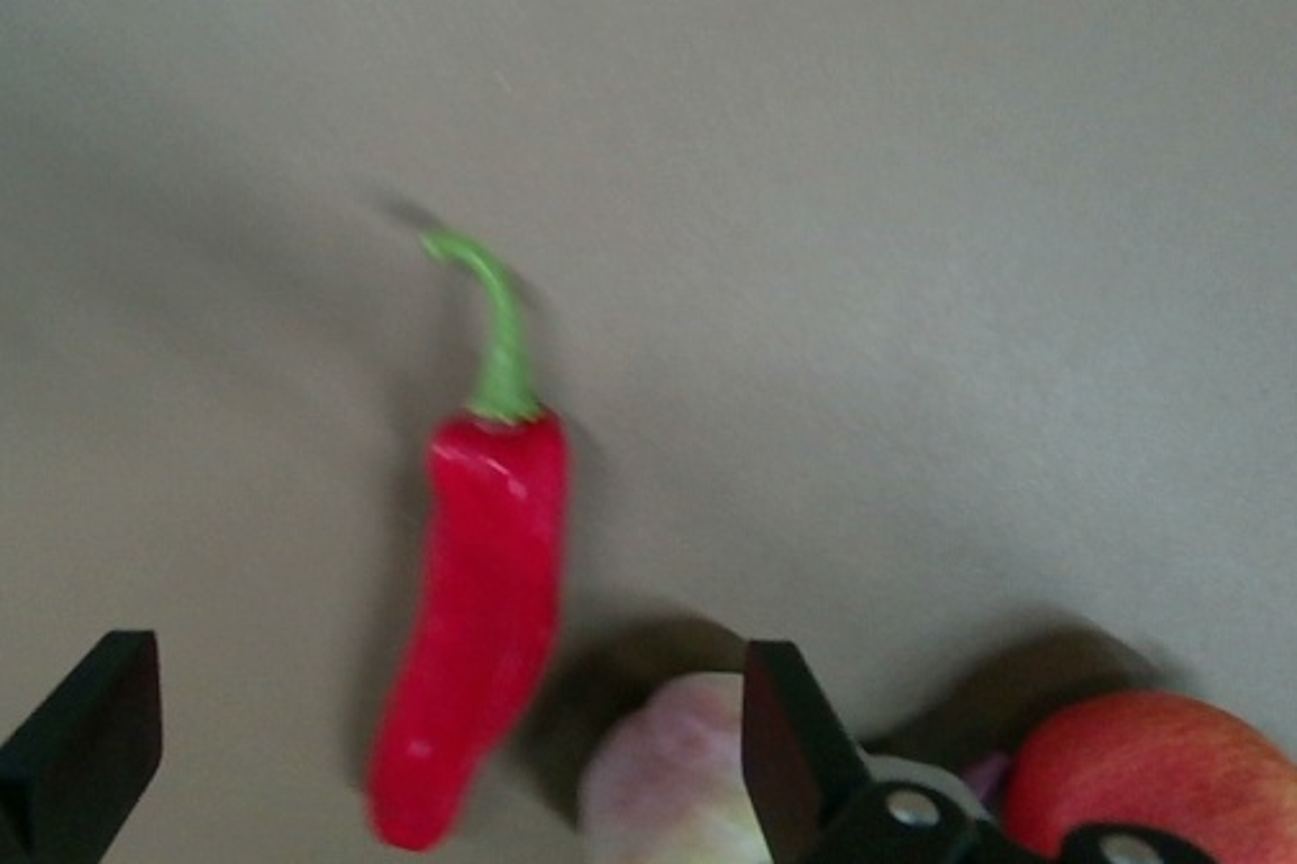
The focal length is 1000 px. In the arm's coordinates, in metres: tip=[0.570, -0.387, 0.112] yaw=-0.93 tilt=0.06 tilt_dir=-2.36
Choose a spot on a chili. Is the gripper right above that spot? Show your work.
Chili: pixel (480, 631)
Where the gripper would land: (470, 530)
Error right in the picture ≈ 0.002 m
Error up in the picture ≈ -0.028 m
Picture right, in the arm's axes = (cos(yaw), sin(yaw)) = (cos(-0.93), sin(-0.93)) = (0.598, -0.802)
Picture up, in the arm's axes = (-sin(yaw), cos(yaw)) = (0.802, 0.598)
Move = error right × picture right + error up × picture up = 0.002 × (0.598, -0.802) + (-0.028) × (0.802, 0.598) = (-0.021, -0.018) m
New position = tip + move = (0.570, -0.387) + (-0.021, -0.018) = (0.549, -0.405) m
Length of the move = √((-0.021)² + (-0.018)²) = 0.028 m
Lined up (within 0.02 m)? 0.028 ≥ 0.02, so no
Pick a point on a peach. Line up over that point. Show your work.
Peach: pixel (672, 826)
Where the gripper would land: (470, 530)
Error right in the picture ≈ 0.047 m
Error up in the picture ≈ -0.067 m
Picture right, in the arm's axes = (cos(yaw), sin(yaw)) = (cos(-0.93), sin(-0.93)) = (0.598, -0.802)
Picture up, in the arm's axes = (-sin(yaw), cos(yaw)) = (0.802, 0.598)
Move = error right × picture right + error up × picture up = 0.047 × (0.598, -0.802) + (-0.067) × (0.802, 0.598) = (-0.026, -0.078) m
New position = tip + move = (0.570, -0.387) + (-0.026, -0.078) = (0.544, -0.465) m
Length of the move = √((-0.026)² + (-0.078)²) = 0.082 m
Already lined up (within 0.02 m)? 0.082 ≥ 0.02, so no
